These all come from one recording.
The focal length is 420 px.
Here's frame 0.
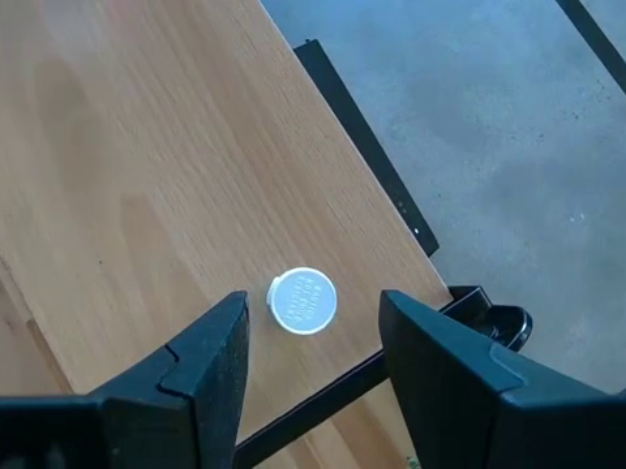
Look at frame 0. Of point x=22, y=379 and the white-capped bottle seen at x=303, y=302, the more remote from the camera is point x=22, y=379.
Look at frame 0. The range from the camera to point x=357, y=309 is 23.1 cm.
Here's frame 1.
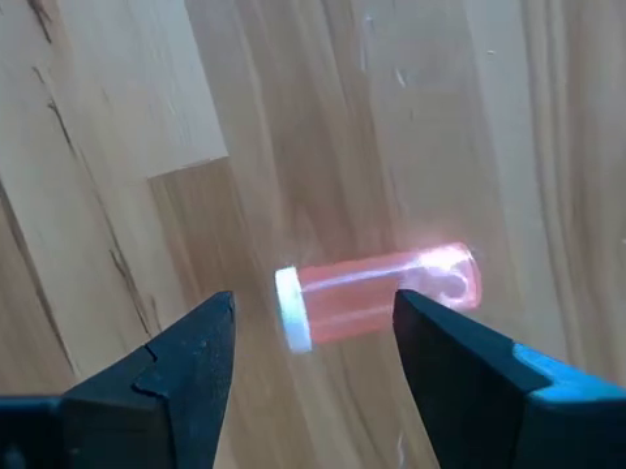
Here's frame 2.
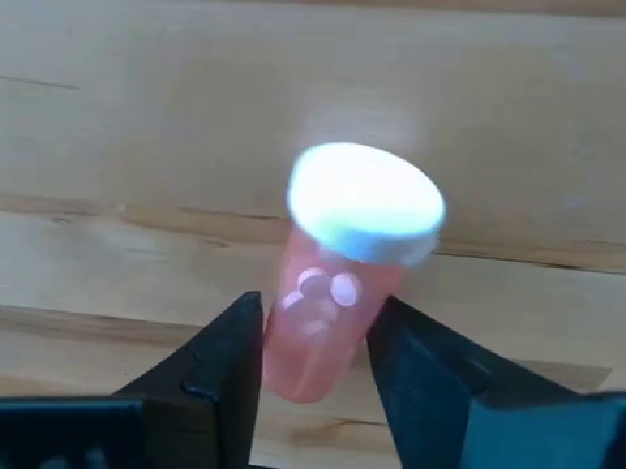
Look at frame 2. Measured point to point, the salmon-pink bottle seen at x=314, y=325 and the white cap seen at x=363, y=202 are 2.8 cm apart.
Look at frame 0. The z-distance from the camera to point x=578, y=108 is 140.3 cm.
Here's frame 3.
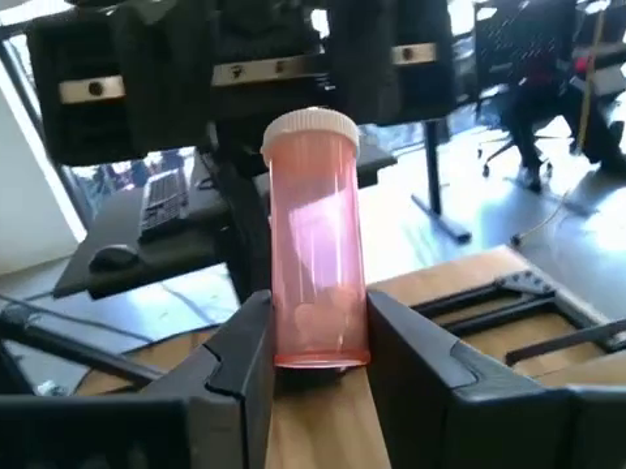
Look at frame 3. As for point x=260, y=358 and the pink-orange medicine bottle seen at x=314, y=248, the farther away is the pink-orange medicine bottle seen at x=314, y=248.
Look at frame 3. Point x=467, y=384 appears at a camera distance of 6.3 cm.
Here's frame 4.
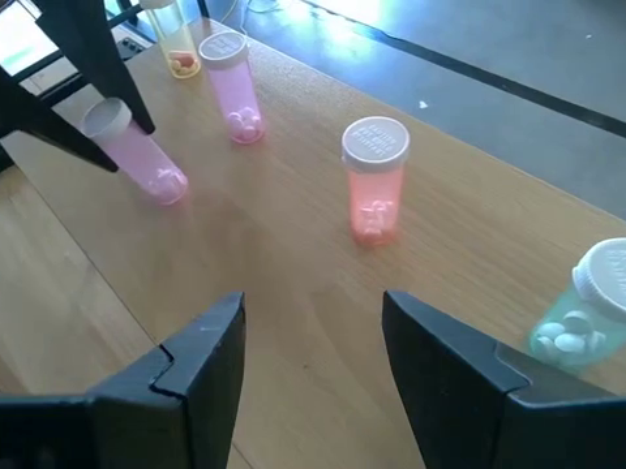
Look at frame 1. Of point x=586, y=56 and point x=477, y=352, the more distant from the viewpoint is point x=586, y=56.
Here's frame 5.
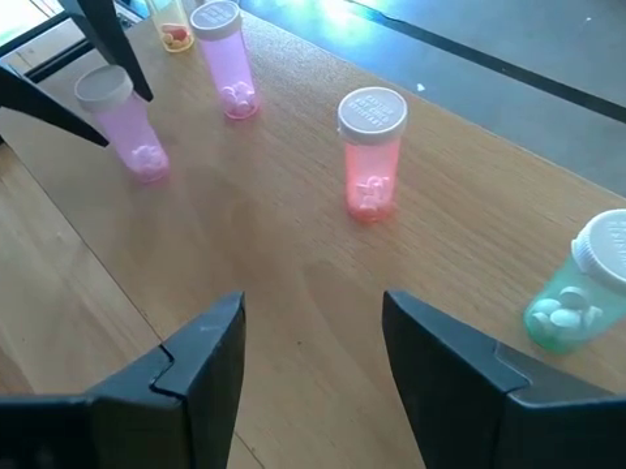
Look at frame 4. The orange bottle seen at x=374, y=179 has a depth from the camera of 17.3 cm.
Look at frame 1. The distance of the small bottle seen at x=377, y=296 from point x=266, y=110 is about 7.4 cm.
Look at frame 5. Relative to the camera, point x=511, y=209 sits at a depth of 20.7 cm.
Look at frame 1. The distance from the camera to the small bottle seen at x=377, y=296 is 14.5 cm.
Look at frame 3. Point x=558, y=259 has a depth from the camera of 209.4 cm.
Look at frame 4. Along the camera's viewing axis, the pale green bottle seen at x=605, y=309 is 12.6 cm out.
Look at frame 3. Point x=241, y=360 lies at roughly 6.8 cm from the camera.
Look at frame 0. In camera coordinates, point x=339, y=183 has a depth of 24.0 cm.
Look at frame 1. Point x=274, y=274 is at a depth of 15.5 cm.
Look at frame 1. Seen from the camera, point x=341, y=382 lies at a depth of 16.2 cm.
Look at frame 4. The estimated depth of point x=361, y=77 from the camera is 183.1 cm.
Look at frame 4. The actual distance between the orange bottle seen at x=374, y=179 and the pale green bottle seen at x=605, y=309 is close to 8.7 cm.
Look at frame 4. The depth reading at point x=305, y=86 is 29.1 cm.
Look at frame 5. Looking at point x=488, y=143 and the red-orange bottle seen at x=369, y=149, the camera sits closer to the red-orange bottle seen at x=369, y=149.
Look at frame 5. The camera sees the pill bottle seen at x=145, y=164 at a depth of 22.9 cm.
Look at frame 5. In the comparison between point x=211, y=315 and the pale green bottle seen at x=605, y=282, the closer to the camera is point x=211, y=315.
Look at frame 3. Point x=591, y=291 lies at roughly 186.4 cm from the camera.
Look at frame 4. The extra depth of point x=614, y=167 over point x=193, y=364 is 136.3 cm.
